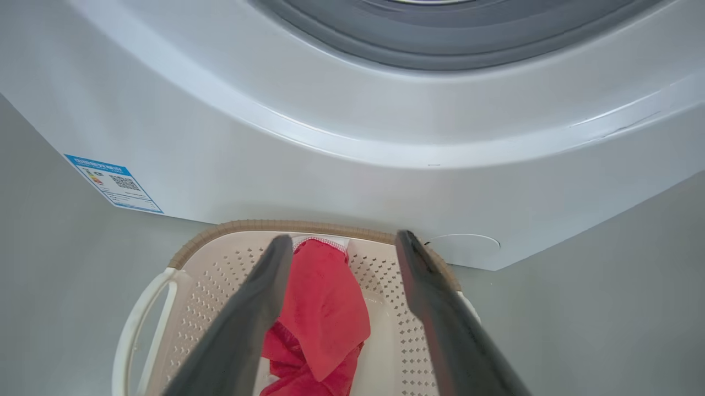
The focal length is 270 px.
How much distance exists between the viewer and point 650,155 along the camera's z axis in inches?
8.05

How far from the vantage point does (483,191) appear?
26.6cm

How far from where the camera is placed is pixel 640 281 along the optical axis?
1.623 feet

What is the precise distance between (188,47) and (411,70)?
5.90 inches

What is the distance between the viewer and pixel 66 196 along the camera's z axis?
1.203 feet

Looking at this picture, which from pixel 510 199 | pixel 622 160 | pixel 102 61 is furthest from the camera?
pixel 510 199

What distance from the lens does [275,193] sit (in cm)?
29.8

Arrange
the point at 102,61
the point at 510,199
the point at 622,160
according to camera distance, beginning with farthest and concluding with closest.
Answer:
1. the point at 510,199
2. the point at 622,160
3. the point at 102,61

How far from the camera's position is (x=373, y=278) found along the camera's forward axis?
35.2 cm

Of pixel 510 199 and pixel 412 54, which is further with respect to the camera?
pixel 510 199

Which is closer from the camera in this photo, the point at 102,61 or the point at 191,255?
the point at 102,61

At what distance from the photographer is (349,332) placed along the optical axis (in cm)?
26.9

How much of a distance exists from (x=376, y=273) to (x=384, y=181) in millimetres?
141

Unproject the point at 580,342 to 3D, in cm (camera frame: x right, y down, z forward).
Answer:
(36.3, 23.8, 40.7)

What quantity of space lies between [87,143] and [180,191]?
0.308 feet

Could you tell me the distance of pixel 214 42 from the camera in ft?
0.57

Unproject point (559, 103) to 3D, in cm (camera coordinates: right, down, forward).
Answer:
(15.3, -6.5, 19.1)

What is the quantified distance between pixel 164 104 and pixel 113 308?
0.927 ft

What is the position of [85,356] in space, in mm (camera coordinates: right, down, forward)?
(-299, 186, 288)

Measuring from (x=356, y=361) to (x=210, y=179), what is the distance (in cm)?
25.3

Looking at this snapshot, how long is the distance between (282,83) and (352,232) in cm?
16.2

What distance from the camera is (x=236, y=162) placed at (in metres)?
0.25

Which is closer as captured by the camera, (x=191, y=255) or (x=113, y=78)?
(x=113, y=78)
